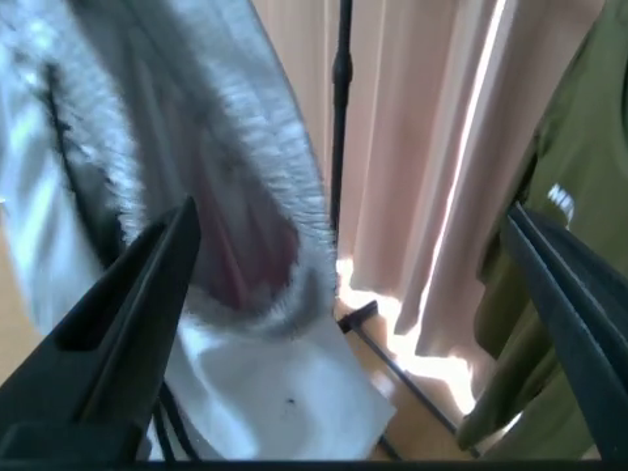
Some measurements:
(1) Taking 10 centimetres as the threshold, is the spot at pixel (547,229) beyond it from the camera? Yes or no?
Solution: yes
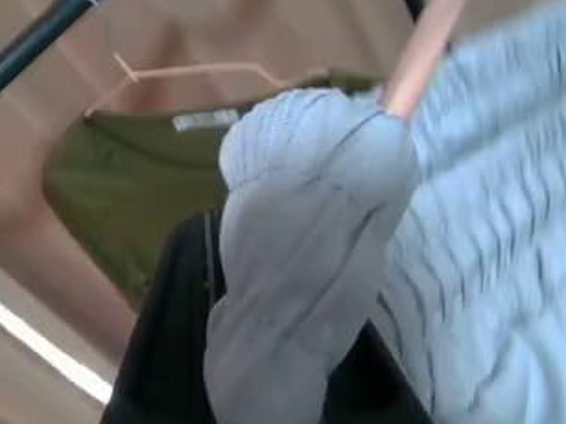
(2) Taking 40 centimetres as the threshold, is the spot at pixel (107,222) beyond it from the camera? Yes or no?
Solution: yes
